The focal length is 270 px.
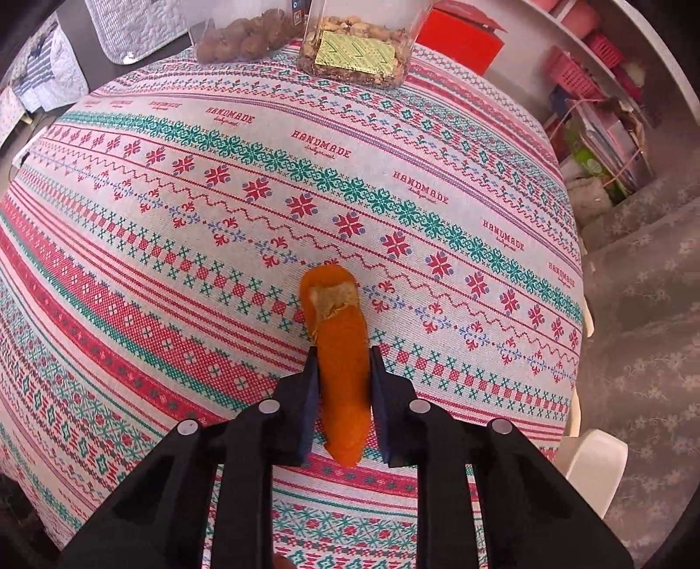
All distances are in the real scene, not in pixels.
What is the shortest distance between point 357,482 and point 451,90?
0.321m

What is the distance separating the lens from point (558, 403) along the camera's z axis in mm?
140

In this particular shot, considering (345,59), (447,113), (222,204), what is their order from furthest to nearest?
(447,113) → (345,59) → (222,204)

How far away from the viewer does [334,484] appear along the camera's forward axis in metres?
0.108

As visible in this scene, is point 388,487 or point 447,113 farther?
point 447,113

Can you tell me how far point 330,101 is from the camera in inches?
6.29

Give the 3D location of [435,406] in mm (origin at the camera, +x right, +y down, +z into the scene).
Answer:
(29, 37, 76)

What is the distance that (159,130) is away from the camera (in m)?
0.132

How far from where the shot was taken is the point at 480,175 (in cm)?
17.0

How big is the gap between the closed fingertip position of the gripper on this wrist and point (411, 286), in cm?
5.2

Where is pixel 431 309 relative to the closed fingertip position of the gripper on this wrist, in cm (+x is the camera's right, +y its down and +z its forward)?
(4.6, -2.4, 0.7)

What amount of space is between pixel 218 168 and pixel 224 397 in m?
0.125

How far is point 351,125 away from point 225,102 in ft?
0.312

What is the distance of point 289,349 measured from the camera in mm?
120

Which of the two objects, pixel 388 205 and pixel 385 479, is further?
pixel 388 205

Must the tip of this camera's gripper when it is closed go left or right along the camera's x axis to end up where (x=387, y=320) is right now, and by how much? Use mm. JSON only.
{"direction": "right", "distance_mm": 22}

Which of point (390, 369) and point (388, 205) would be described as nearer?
point (390, 369)

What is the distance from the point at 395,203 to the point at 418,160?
0.139 feet

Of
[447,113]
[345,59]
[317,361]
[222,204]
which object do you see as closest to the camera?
[317,361]

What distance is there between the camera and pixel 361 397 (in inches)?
4.09

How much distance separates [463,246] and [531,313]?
0.228 feet

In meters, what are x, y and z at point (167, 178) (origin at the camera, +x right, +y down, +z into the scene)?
(-0.106, -0.067, 0.127)

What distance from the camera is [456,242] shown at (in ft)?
0.497

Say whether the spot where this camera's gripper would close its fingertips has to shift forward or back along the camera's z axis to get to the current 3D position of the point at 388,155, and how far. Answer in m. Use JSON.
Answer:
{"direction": "forward", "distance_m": 0.027}

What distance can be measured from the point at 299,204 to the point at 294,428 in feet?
0.360

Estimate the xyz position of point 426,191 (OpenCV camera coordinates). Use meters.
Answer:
(0.051, -0.062, 0.156)

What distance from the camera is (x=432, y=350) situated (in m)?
0.133
